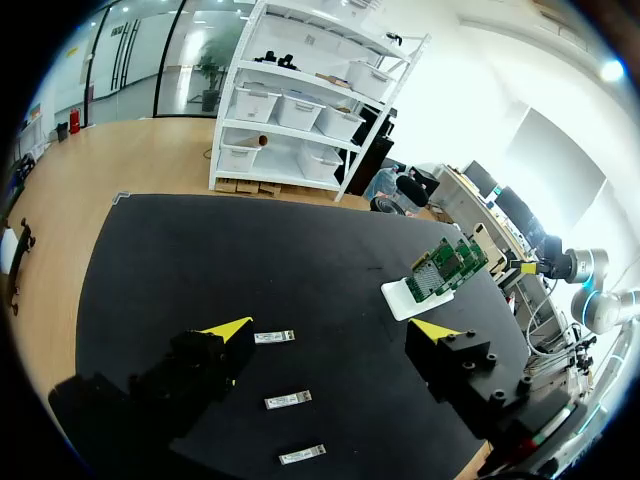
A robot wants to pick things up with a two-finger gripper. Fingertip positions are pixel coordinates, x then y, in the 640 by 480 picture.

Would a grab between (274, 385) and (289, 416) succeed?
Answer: Yes

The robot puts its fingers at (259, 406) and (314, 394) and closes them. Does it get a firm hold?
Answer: Yes

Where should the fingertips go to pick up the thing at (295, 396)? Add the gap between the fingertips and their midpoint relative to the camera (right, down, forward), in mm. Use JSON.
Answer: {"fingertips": [[283, 386], [291, 413]], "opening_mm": 37, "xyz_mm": [-51, 189, 200]}

